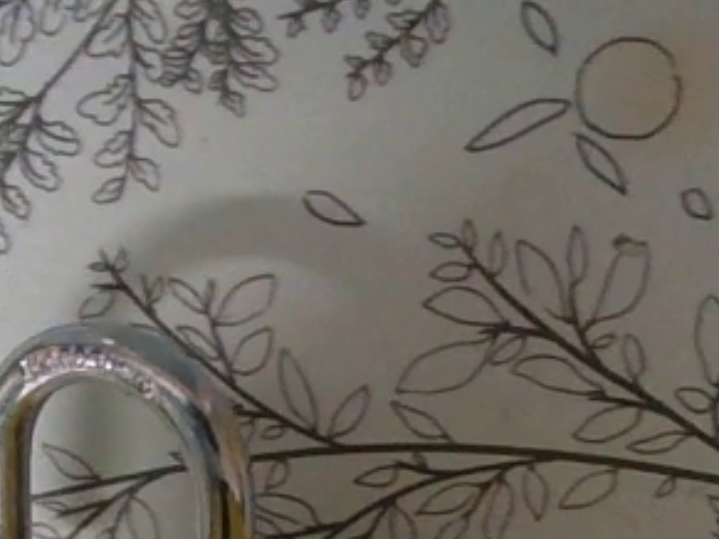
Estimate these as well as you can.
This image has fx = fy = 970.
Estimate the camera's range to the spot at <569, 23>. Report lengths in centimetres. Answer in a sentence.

From the lens, the spot at <569, 23> is about 8.7 centimetres away.

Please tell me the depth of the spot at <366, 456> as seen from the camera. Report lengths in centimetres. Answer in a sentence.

In this image, the depth of the spot at <366, 456> is roughly 9.1 centimetres.

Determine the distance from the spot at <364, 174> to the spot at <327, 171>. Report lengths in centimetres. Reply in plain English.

Straight-line distance, the spot at <364, 174> to the spot at <327, 171>: 0.3 centimetres.

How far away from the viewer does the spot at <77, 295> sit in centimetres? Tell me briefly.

The depth of the spot at <77, 295> is 9.1 centimetres.

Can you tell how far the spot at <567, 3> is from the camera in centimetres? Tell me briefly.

The spot at <567, 3> is at a depth of 8.7 centimetres.

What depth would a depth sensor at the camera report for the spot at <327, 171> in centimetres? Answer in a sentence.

The distance between the camera and the spot at <327, 171> comes out to 8.9 centimetres.

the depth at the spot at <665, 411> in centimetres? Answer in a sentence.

The camera is separated from the spot at <665, 411> by 9.0 centimetres.

